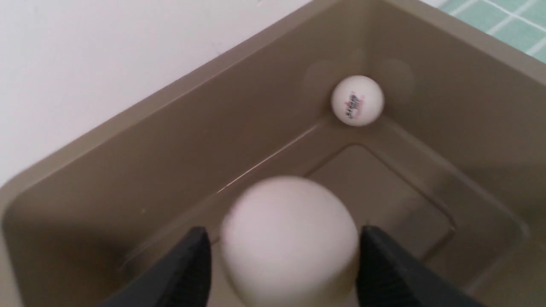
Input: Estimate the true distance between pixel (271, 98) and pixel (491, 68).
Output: 14.3 cm
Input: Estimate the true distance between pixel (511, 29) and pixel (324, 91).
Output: 24.3 cm
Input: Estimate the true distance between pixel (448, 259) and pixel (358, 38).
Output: 17.2 cm
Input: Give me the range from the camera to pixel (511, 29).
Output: 40.6 cm
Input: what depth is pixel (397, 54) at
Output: 29.9 cm
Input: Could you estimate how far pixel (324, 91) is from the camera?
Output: 31.1 cm
